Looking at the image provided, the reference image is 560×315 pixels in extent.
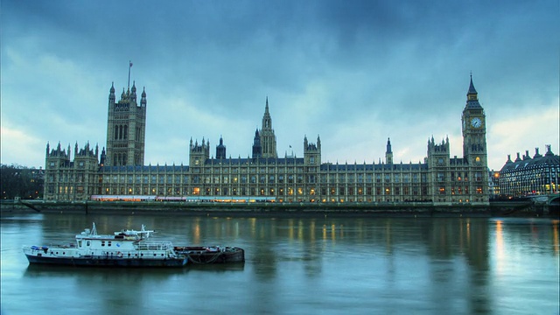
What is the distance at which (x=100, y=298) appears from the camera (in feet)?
90.4

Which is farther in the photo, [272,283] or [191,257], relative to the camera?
[191,257]

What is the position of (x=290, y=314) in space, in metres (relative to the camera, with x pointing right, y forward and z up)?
(0.53, 24.58, -8.31)

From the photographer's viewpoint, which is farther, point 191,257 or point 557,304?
point 191,257

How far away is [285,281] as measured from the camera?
3203cm

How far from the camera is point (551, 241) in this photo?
55.7 meters

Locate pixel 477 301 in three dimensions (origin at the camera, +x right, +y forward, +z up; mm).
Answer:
(11648, 27406, -8497)

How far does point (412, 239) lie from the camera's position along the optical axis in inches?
2240

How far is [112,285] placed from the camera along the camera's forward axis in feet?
100

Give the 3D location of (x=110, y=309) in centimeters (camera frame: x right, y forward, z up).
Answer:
(-933, 2558, -836)

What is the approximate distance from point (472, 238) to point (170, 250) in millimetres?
39184

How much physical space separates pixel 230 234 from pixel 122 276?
2908 centimetres

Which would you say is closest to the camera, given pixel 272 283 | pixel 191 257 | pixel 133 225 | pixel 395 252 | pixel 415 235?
pixel 272 283

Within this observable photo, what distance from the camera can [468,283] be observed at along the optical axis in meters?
31.7

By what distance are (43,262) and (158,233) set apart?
25.8 metres

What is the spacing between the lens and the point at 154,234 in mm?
59125

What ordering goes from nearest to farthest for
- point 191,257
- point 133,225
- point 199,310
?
point 199,310, point 191,257, point 133,225

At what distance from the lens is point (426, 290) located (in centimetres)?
2969

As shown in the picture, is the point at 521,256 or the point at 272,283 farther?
the point at 521,256

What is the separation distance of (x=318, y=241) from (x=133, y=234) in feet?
79.4

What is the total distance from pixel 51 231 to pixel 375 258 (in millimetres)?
45009

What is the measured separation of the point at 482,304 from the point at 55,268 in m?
30.4

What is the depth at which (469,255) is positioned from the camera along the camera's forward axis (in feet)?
143
